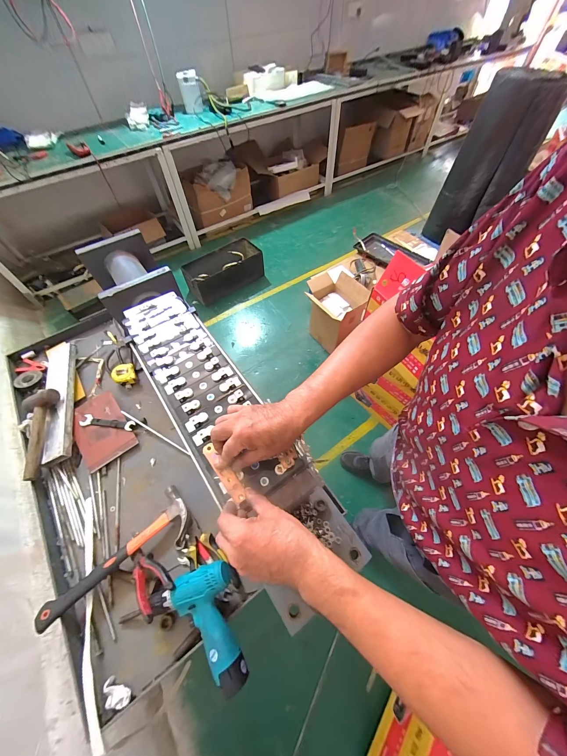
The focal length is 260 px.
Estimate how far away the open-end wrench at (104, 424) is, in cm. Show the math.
Opposite edges: (79, 420), (137, 426)
Physical span parallel to the image plane ≈ 16.8 cm
Span in the image = √((137 - 79)² + (426 - 420)²) = 58 px
Distance from the camera = focal length · physical span / span in the image = 260 · 16.8 / 58 = 75.3 cm
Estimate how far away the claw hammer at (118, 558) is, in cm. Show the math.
Opposite edges: (38, 634), (182, 499)
Physical span parallel to the image plane ≈ 43.6 cm
Span in the image = √((182 - 38)² + (634 - 499)²) = 197 px
Distance from the camera = focal length · physical span / span in the image = 260 · 43.6 / 197 = 57.5 cm
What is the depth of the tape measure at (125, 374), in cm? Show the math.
Opposite edges: (110, 374), (137, 374)
Physical span parallel to the image plane ≈ 8.5 cm
Span in the image = 137 - 110 = 27 px
Distance from the camera = focal length · physical span / span in the image = 260 · 8.5 / 27 = 81.9 cm
